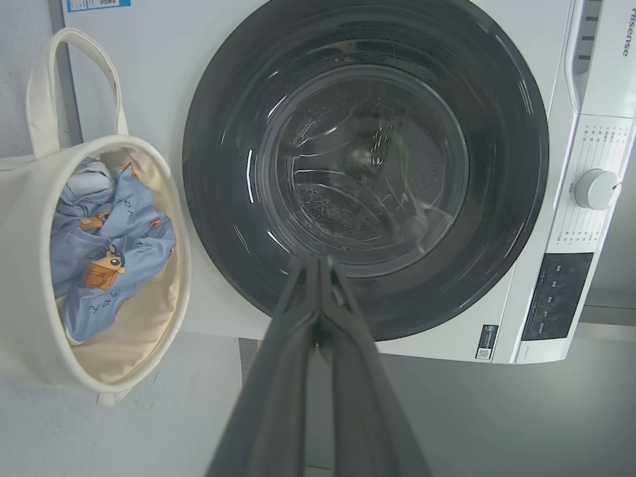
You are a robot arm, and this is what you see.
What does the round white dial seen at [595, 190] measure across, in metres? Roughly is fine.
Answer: Roughly 0.06 metres.
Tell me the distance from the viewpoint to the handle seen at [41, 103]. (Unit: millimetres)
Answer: Looks like 306 millimetres.
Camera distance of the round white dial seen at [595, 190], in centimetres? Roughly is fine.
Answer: Somewhere near 44 centimetres.
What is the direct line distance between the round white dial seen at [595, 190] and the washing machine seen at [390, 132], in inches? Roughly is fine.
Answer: Looks like 12 inches.
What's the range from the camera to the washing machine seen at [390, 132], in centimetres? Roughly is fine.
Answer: It's roughly 49 centimetres from the lens.
